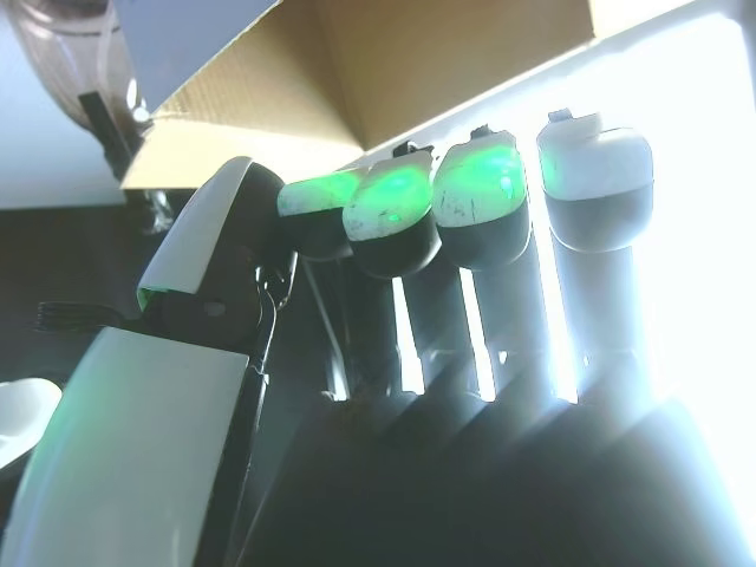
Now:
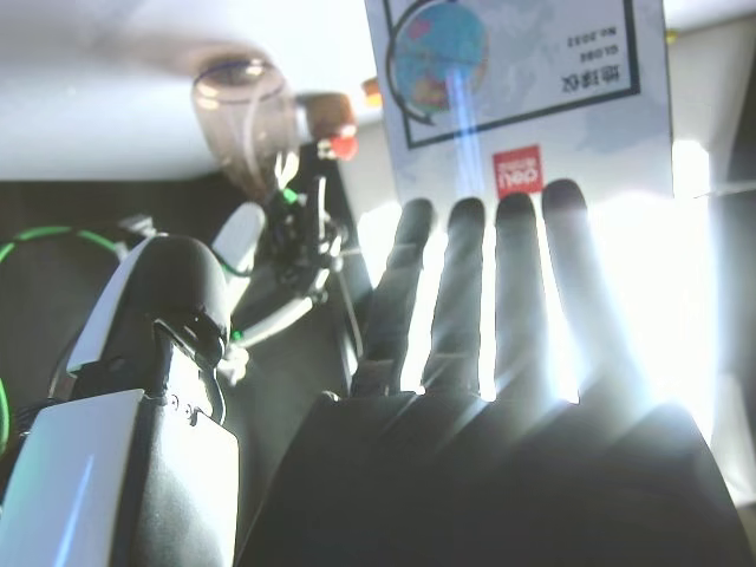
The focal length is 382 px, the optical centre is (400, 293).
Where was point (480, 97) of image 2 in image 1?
out of view
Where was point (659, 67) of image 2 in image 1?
out of view
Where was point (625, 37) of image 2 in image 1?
out of view
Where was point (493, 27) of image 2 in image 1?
out of view
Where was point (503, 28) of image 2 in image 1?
out of view
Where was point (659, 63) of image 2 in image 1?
out of view
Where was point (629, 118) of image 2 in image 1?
out of view
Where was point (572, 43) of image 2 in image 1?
out of view
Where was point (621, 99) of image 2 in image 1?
out of view
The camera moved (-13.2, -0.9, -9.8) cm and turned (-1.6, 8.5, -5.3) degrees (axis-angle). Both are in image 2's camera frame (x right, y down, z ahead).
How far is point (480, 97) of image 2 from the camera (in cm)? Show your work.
Match in image 1: out of view, so can't triangulate
Depth by eye: about 21.7 cm
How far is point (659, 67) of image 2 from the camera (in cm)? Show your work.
Match in image 1: out of view, so can't triangulate
Depth by eye: about 18.4 cm
